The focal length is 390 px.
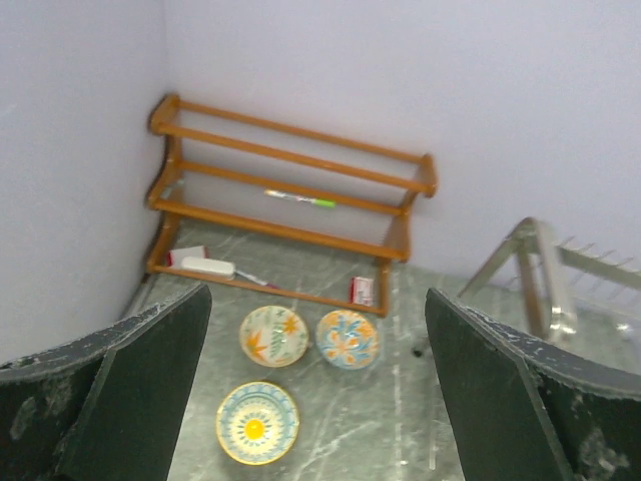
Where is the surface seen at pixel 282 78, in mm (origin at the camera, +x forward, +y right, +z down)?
(674, -63, -284)

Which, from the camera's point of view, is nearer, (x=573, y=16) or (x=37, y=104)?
(x=37, y=104)

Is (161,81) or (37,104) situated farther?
(161,81)

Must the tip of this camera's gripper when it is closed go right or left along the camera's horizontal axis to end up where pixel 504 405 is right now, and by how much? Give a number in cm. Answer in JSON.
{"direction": "right", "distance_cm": 3.8}

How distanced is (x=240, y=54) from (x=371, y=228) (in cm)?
44.2

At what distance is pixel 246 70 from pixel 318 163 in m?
0.202

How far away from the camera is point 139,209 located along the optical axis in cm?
69.8

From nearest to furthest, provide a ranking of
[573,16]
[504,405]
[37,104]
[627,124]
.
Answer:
1. [504,405]
2. [37,104]
3. [573,16]
4. [627,124]

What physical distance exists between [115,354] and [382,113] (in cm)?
68.6

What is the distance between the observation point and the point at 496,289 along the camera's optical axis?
0.985m

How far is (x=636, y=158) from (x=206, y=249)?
0.851 m

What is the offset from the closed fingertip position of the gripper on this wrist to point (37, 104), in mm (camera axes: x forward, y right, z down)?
(235, -281, -156)

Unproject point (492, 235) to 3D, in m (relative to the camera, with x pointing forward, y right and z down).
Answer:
(0.875, 0.387, -0.016)

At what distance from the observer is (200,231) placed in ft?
2.910

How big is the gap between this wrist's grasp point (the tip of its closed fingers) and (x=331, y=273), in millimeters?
748

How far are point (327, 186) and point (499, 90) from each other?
1.185ft

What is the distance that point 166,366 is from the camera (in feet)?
0.358

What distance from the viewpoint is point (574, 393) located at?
0.060m

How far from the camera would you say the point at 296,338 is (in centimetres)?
73.3

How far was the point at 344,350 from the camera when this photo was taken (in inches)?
30.18

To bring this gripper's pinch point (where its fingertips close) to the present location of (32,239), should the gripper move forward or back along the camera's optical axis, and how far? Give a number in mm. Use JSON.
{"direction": "forward", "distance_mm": 273}

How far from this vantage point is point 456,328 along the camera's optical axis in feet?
0.370

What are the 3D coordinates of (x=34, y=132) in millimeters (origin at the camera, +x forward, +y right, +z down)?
(388, -285, -110)

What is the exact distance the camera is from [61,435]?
2.62 inches

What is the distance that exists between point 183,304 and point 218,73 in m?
0.652

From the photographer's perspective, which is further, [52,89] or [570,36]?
[570,36]

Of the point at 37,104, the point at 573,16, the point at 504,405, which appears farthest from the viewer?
the point at 573,16
